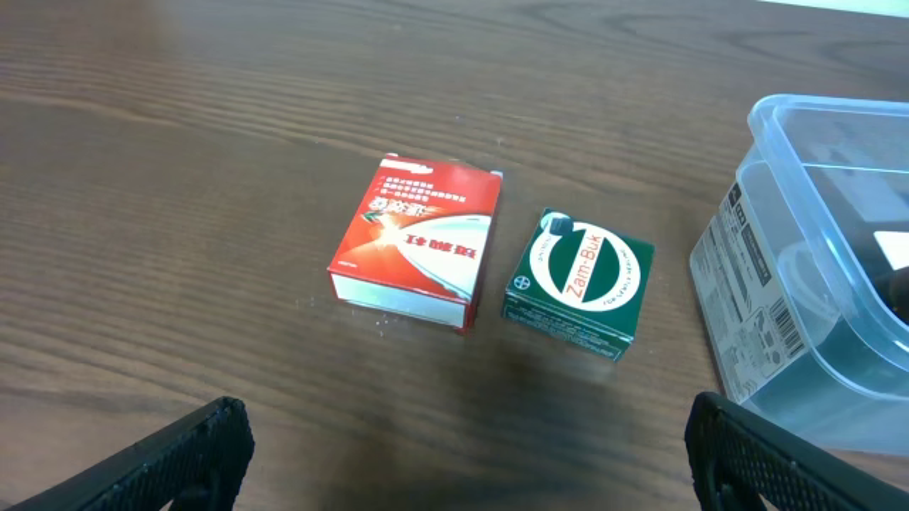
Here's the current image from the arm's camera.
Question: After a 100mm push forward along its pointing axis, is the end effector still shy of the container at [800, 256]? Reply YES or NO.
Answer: NO

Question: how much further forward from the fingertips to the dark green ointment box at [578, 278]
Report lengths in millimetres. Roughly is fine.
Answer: Estimated 128mm.

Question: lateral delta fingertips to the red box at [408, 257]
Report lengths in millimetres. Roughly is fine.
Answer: For the red box at [408, 257]: 24mm left.

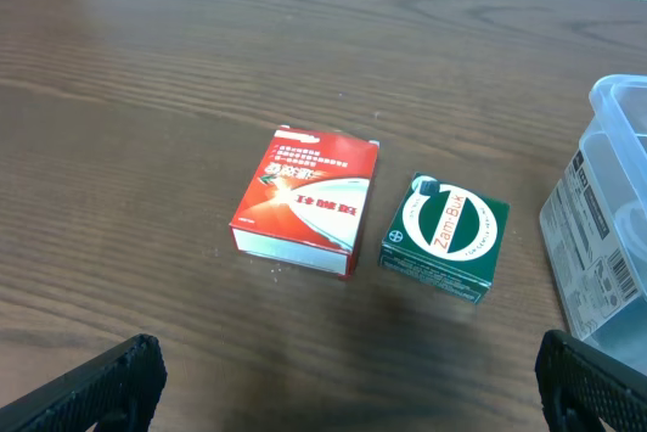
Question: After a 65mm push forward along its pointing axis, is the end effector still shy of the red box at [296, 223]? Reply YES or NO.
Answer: YES

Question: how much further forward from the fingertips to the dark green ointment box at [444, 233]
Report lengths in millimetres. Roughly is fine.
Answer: Estimated 128mm.

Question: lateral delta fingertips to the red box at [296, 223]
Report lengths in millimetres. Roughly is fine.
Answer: For the red box at [296, 223]: 25mm left.

